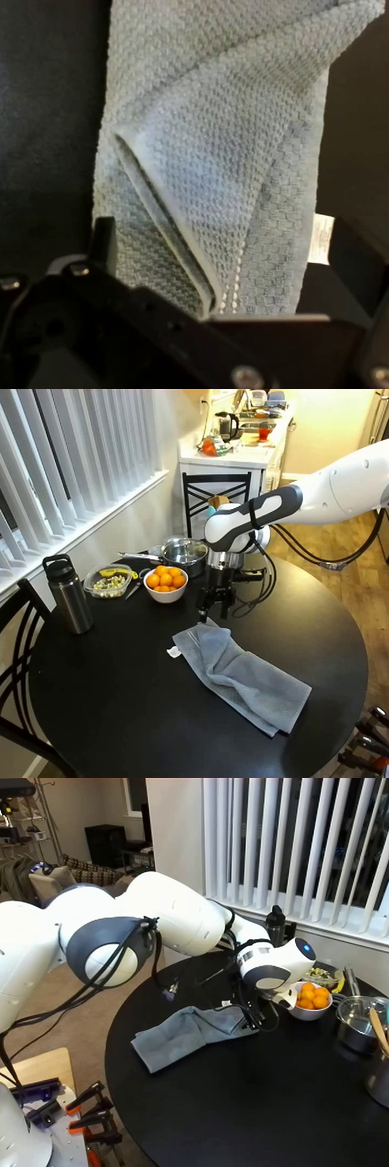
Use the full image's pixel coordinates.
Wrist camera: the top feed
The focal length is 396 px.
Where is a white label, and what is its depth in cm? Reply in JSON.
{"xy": [321, 238], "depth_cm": 28.7}
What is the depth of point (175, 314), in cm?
9.0
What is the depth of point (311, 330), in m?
0.094
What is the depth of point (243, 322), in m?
0.098
